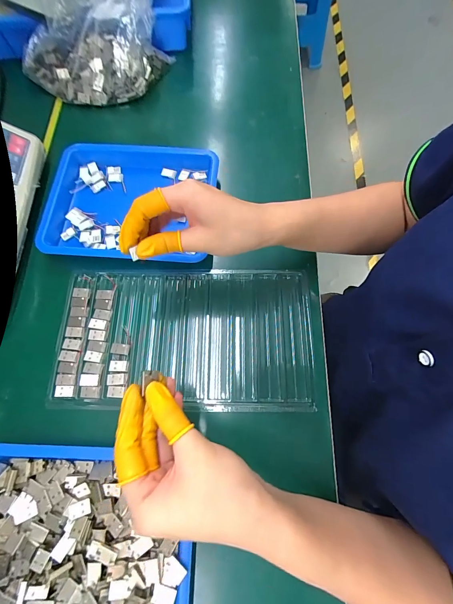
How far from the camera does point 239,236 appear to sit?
246mm

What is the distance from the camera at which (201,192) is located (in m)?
0.233

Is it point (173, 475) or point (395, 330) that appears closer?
point (173, 475)

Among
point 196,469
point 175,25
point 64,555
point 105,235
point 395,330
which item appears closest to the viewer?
point 196,469

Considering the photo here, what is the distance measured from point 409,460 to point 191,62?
2.114ft

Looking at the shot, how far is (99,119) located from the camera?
1.550 ft

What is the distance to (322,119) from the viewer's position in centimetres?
146.7

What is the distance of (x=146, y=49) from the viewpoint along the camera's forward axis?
0.444 metres

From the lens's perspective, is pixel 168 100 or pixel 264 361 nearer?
pixel 264 361

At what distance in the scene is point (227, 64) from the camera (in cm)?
49.9

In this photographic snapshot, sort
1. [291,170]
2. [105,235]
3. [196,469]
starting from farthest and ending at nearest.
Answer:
[291,170] → [105,235] → [196,469]

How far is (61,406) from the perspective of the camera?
31.7 cm

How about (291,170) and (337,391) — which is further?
(291,170)

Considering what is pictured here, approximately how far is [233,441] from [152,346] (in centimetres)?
14.0

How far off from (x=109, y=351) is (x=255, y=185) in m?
0.304

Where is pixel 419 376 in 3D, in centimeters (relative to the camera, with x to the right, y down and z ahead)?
(12.9, 5.0, 19.3)

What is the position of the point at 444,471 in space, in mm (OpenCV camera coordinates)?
(132, 102, 175)

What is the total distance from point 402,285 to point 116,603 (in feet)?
1.151

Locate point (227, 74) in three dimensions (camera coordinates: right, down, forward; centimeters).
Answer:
(0.1, -39.0, 49.4)

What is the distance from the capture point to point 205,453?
0.189m

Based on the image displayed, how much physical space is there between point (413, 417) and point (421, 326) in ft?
0.202

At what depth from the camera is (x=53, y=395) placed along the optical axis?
31.3cm

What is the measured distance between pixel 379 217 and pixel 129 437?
12.21 inches
